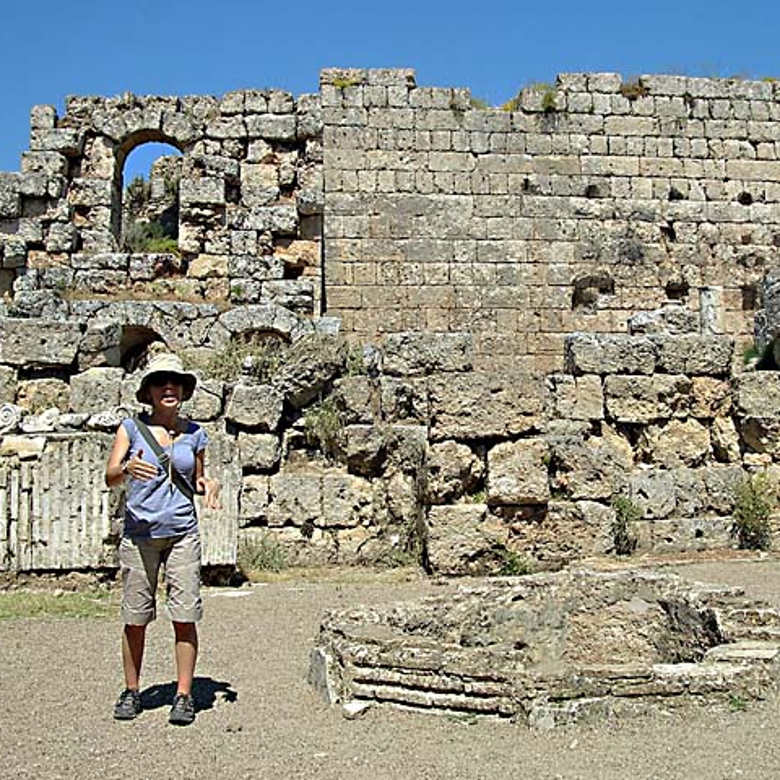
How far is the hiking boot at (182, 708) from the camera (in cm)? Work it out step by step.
Edge pixels: (182, 693), (182, 726)
Real span ≈ 15.2 cm
Apparent span = 726 − 693 = 33 px
Focal length ≈ 1080 px
Distance from the camera = focal length × real span / apparent span = 1080 × 15.2 / 33 = 497.5 cm
